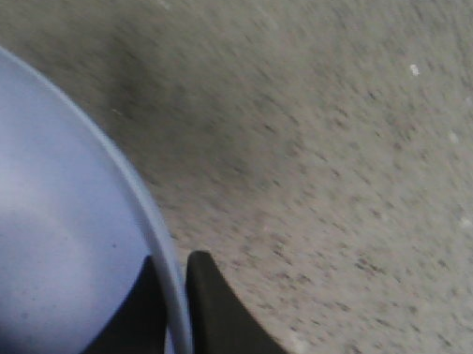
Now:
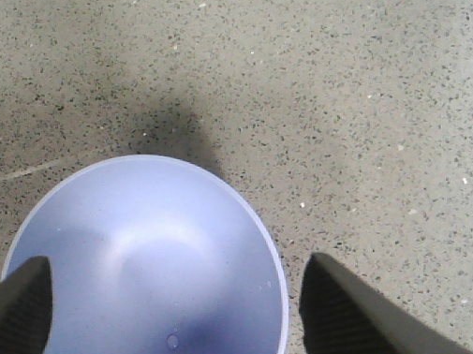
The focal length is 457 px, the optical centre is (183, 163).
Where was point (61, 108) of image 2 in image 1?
hidden
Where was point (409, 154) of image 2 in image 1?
[466, 144]
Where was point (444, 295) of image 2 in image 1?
out of view
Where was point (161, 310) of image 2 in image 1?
hidden
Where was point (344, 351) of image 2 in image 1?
on the gripper
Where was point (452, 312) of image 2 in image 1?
out of view
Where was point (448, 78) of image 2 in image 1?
out of view
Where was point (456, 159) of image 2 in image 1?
out of view
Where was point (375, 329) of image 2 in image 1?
on the gripper
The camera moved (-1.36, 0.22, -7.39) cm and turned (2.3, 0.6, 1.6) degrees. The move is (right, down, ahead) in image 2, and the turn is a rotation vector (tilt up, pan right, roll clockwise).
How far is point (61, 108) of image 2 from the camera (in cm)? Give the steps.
Match in image 1: hidden, so can't triangulate
Depth by eye ~ 34.2 cm
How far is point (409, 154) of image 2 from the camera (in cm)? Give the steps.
Match in image 1: (466, 144)
Lens distortion: small
Without the rotation = (466, 144) rotated by (-2.3, -0.6, -1.6) degrees = (459, 155)
Shift in x = 459 - 409 = 50 px
Pixels from centre = 459 - 183 = 276 px
Depth = (focal length * move right - pixels from centre * move ahead) / shift = (457 * (-1.36) - 276 * (-7.39)) / 50 = (-621.52 - (-2039.64)) / 50 = 1418.12 / 50 = 28.4 cm
